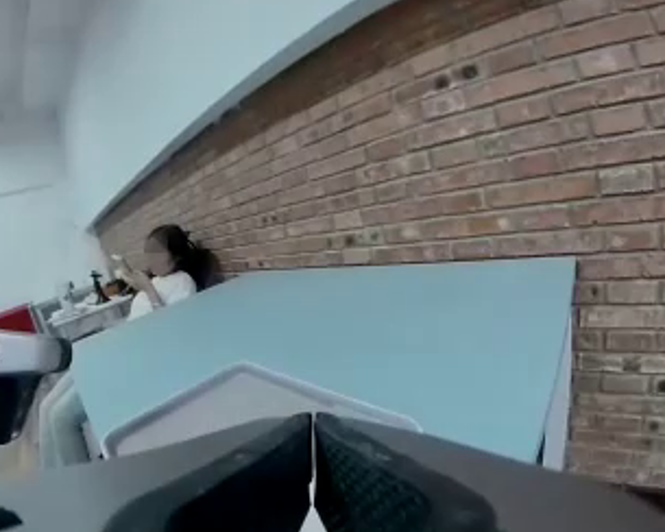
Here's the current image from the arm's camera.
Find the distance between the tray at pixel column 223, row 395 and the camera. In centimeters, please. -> Approximately 42.7 cm
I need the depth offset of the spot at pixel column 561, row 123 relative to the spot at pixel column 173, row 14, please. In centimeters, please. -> Approximately -51.2 cm
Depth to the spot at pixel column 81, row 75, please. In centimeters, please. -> Approximately 213.9 cm
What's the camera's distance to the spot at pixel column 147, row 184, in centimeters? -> Approximately 205.2 cm
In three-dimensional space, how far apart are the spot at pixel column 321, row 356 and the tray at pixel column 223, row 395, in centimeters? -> Approximately 16.8 cm
